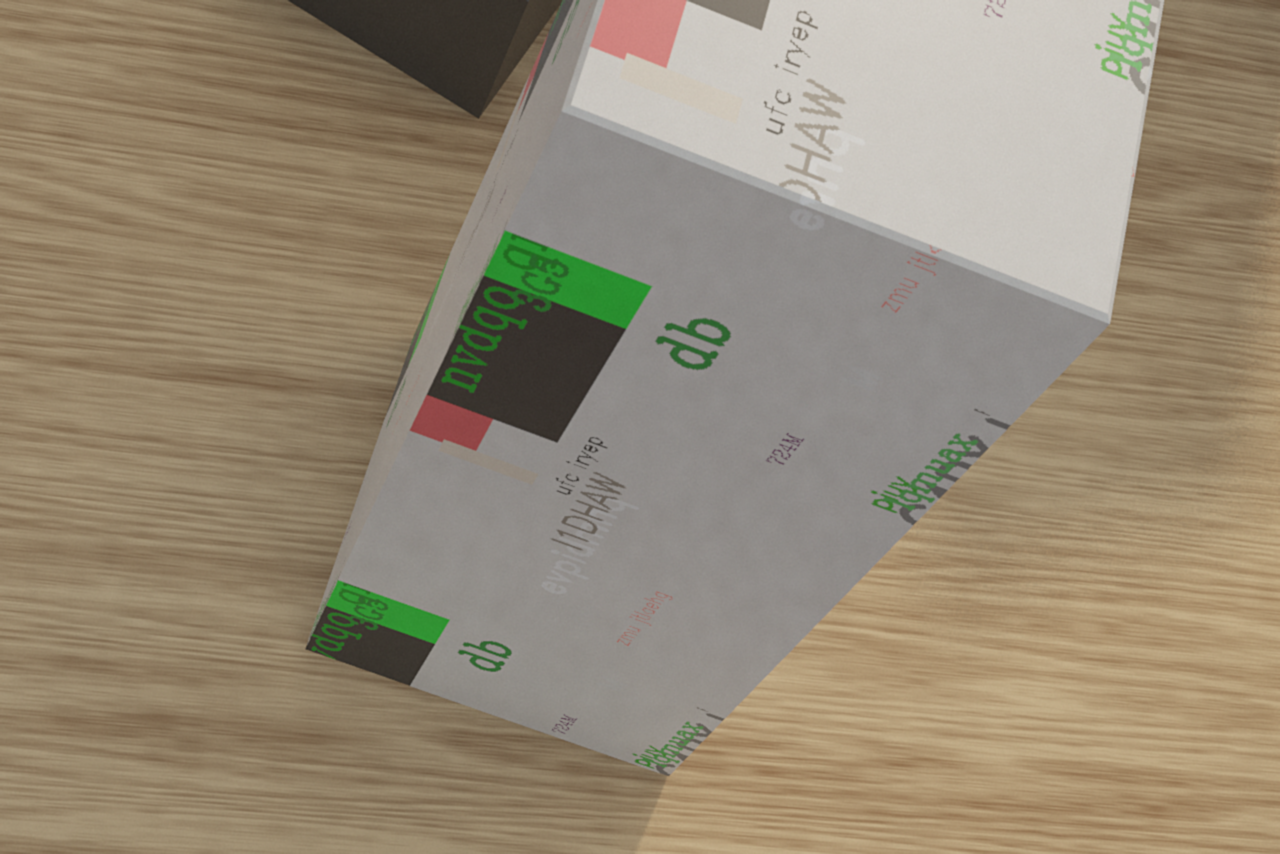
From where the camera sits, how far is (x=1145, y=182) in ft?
1.840

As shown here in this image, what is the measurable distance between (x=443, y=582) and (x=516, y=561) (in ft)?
0.064

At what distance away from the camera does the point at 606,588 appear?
1.301ft

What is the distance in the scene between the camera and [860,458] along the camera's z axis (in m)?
0.342

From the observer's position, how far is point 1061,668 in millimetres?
496

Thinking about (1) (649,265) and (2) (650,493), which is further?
(2) (650,493)

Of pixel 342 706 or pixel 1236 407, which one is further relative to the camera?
pixel 1236 407

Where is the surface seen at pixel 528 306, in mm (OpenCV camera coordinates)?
(-15, -17, 329)

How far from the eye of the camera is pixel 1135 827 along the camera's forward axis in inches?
19.08

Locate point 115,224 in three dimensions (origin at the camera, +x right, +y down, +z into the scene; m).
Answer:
(-0.105, -0.041, 0.477)

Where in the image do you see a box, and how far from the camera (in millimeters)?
(729, 341), 324 millimeters

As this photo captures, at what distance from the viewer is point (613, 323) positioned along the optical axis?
12.88 inches

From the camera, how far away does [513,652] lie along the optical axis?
1.402 ft

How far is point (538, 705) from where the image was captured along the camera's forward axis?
1.459ft

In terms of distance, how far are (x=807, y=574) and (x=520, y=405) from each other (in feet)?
0.185

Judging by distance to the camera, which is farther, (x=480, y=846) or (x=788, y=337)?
(x=480, y=846)

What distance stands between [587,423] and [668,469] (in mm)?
15

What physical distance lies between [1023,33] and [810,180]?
0.139ft
